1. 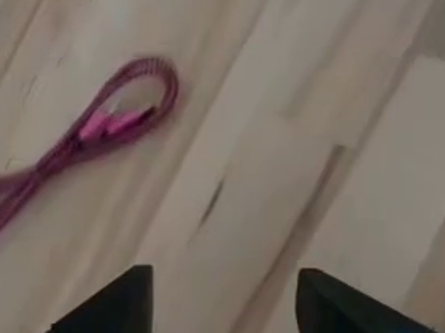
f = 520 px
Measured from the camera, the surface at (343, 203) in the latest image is twenty-three centimetres away.
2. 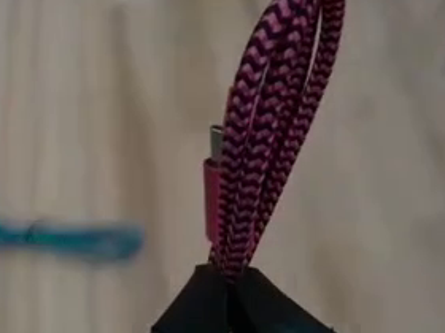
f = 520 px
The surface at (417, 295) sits thirty-eight centimetres from the camera.
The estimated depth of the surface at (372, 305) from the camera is thirty-seven centimetres.
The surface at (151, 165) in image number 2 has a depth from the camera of forty centimetres.
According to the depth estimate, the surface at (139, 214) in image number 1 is twenty-four centimetres from the camera.
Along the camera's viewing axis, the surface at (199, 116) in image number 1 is twenty-five centimetres out.
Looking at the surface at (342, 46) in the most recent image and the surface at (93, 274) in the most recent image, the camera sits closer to the surface at (93, 274) in the most recent image.
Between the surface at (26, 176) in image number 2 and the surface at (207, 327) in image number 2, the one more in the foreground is the surface at (207, 327) in image number 2.
